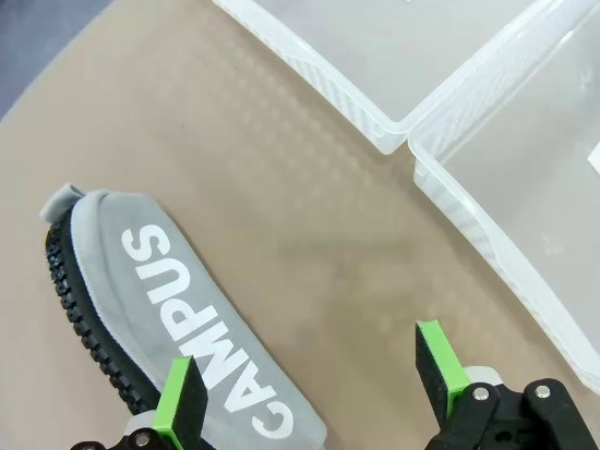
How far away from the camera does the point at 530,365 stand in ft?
0.75

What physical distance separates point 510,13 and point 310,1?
0.18 m

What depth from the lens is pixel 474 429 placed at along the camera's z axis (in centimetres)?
8.6

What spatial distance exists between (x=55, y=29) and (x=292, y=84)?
5.330ft

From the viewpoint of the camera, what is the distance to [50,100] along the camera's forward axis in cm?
28.1

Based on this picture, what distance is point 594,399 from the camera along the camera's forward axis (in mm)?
219

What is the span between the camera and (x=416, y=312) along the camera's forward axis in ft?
0.79

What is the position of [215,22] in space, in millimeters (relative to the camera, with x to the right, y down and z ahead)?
(-67, -164, 286)

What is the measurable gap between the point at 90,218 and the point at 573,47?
0.40 m

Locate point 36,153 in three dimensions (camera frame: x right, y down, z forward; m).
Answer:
(-0.216, -0.061, 0.272)

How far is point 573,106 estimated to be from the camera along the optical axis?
0.26 meters

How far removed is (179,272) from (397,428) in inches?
6.67

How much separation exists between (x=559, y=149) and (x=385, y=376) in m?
0.21

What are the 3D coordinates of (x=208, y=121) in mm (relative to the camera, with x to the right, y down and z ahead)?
(-64, -74, 269)

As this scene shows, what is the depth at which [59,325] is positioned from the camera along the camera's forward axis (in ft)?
0.80

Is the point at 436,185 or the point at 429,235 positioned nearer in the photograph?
the point at 436,185

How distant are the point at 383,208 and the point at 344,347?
9.2cm

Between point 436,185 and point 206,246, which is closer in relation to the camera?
point 436,185

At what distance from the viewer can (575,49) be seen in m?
0.27

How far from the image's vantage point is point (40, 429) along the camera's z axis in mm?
228
